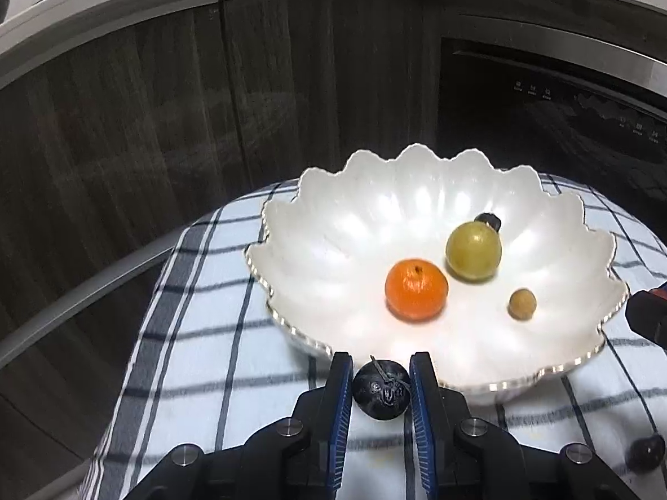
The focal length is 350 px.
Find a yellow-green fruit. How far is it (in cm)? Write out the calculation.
Position in the image: (473, 245)
Edges: (473, 221), (473, 281)
Apparent size = 281 - 221 = 60 px
Physical size ≈ 4.8 cm
Depth = focal length × physical size / apparent size = 350 × 4.8 / 60 = 28.0 cm
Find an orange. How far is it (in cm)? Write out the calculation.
Position in the image: (414, 283)
Edges: (384, 290), (447, 290)
Apparent size = 447 - 384 = 63 px
Physical size ≈ 4.6 cm
Depth = focal length × physical size / apparent size = 350 × 4.6 / 63 = 25.6 cm
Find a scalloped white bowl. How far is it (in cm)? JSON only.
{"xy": [326, 255], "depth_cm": 30.4}
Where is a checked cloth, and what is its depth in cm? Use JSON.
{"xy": [213, 372], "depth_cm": 22.7}
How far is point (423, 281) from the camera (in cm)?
24.4
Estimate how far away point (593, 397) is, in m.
0.206
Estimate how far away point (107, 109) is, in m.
0.290
